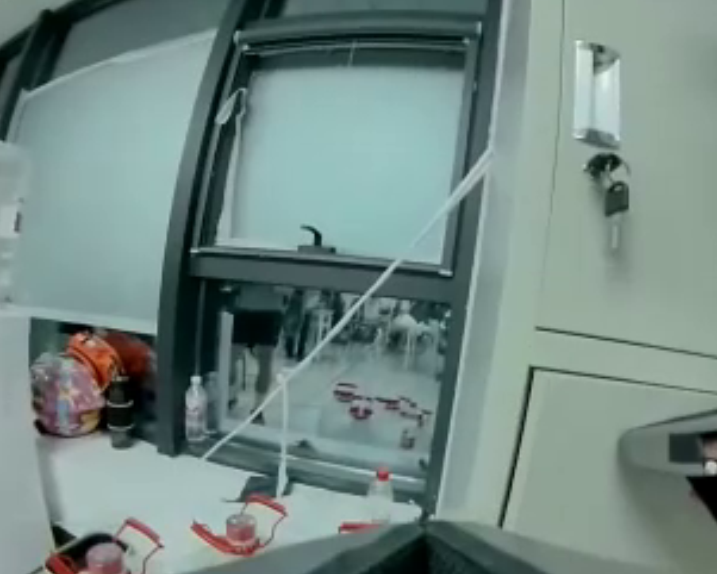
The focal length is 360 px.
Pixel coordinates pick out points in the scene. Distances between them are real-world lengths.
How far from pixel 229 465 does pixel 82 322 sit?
0.912m

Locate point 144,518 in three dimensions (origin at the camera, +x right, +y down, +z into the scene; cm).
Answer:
(-55.2, 54.1, 72.3)

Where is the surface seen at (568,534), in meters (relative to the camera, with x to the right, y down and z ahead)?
(0.180, 0.214, 0.231)

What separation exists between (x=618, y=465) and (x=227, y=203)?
1.260 m

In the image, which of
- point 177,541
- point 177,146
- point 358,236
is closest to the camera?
point 177,541

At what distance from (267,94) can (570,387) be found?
131.8 cm

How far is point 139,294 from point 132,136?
25.26 inches

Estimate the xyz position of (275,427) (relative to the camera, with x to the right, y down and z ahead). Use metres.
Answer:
(-0.305, 0.487, 1.202)

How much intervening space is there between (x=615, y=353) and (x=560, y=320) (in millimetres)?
55

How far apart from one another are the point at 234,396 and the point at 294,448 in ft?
0.935

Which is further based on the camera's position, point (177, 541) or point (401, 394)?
point (401, 394)

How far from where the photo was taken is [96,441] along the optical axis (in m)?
1.083

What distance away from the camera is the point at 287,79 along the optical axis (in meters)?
1.198

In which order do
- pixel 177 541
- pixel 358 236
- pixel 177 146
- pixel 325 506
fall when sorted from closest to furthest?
pixel 177 541 → pixel 325 506 → pixel 358 236 → pixel 177 146

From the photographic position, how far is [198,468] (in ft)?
3.379

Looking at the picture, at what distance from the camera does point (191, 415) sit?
3.746ft

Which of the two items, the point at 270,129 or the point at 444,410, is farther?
the point at 270,129

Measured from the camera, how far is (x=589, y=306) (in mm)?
250

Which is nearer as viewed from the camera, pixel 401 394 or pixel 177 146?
pixel 401 394

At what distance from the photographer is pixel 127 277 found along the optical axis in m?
1.295

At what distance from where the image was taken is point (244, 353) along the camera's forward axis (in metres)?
1.233

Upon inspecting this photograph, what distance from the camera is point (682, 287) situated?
230 millimetres

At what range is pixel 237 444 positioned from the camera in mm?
1163
